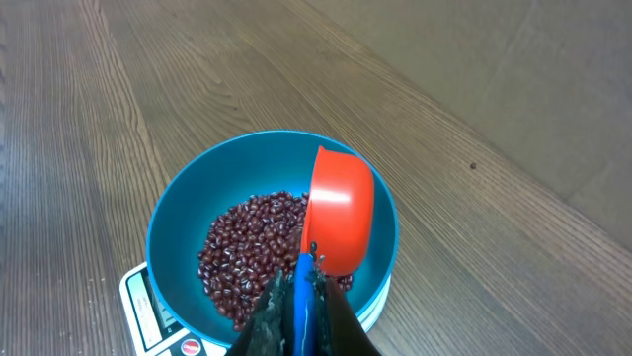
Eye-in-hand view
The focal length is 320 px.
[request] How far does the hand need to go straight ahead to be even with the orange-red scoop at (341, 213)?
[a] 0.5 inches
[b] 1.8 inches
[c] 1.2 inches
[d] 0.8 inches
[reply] b
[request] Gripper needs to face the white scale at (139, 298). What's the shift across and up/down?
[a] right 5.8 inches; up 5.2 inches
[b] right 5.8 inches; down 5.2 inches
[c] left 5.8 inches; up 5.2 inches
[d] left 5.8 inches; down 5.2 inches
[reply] d
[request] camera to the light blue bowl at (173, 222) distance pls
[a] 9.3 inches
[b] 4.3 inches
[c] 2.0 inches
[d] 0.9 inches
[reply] a
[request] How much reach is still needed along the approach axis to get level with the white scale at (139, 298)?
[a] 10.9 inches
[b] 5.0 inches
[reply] b
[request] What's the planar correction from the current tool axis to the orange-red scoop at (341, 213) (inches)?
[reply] Right 0.5 inches; up 0.0 inches.
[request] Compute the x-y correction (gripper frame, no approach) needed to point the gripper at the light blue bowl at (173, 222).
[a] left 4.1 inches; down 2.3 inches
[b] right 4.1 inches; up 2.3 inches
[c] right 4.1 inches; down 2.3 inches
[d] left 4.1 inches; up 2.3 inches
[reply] a
